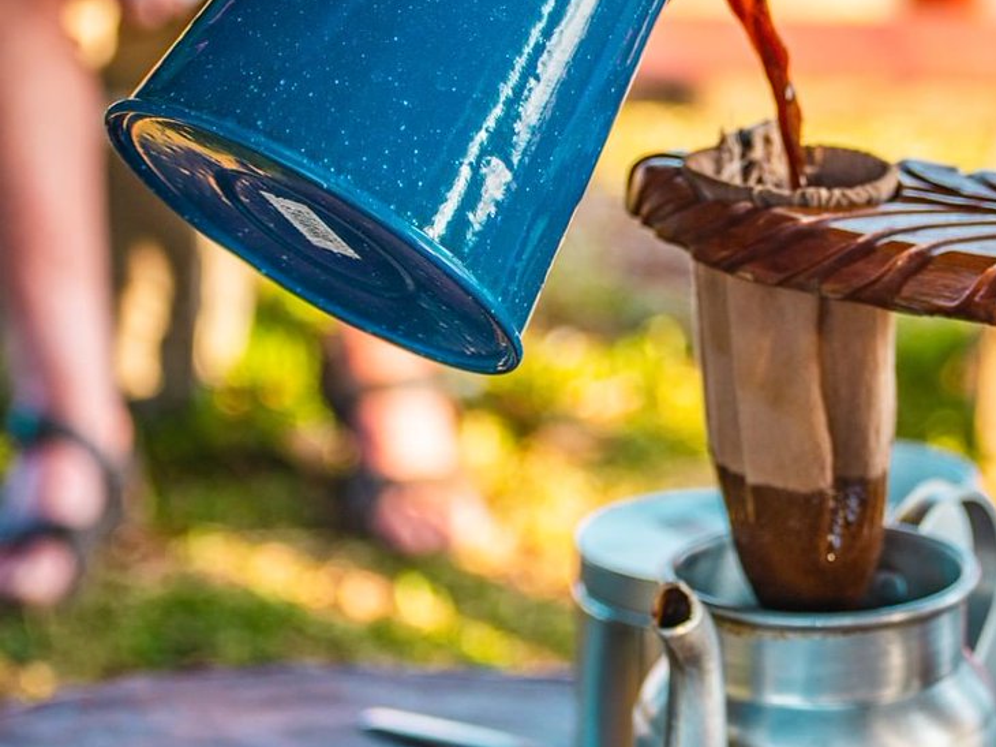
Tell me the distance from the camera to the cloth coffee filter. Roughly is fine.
Close to 928 millimeters.
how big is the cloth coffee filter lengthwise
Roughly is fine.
It measures roughly 154 millimeters.
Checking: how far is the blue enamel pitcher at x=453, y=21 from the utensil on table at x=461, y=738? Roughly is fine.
The distance is about 427 millimeters.
